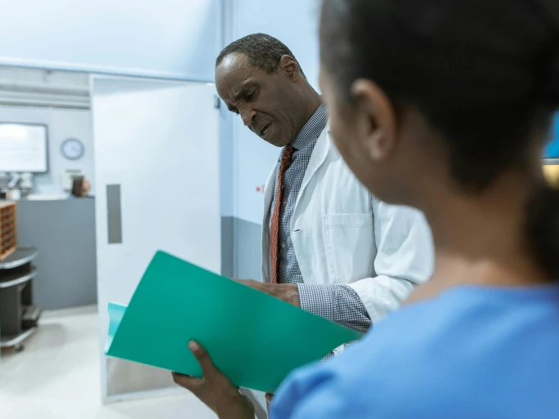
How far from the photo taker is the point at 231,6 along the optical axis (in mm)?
2630

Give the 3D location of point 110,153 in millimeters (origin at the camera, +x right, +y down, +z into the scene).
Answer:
(-1005, -331, 2467)

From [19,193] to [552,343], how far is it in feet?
18.2

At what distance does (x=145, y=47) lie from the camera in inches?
98.4

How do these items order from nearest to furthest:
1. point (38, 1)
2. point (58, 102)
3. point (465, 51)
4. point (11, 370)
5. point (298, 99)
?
1. point (465, 51)
2. point (298, 99)
3. point (38, 1)
4. point (11, 370)
5. point (58, 102)

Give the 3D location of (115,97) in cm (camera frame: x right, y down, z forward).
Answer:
(-97, -66, 245)

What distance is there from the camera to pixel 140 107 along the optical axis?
2492 mm

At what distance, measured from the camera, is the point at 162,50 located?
254cm

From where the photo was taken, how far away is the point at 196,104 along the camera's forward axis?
2.60 m

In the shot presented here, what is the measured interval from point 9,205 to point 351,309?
11.6ft

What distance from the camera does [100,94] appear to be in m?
2.42

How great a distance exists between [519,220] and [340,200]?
680 millimetres

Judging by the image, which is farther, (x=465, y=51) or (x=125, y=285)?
(x=125, y=285)

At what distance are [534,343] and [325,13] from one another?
30 centimetres

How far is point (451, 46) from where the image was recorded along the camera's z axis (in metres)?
0.29

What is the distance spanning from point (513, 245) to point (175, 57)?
2.59 metres

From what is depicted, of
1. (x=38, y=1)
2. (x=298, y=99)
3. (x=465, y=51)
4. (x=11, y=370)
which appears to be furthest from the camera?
(x=11, y=370)

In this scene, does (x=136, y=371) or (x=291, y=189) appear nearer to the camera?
(x=291, y=189)

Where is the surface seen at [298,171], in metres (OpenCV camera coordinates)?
(0.05, -0.11, 1.18)

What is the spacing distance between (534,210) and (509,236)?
26 millimetres

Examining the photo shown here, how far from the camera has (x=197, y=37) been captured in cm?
261

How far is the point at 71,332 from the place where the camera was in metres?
3.55
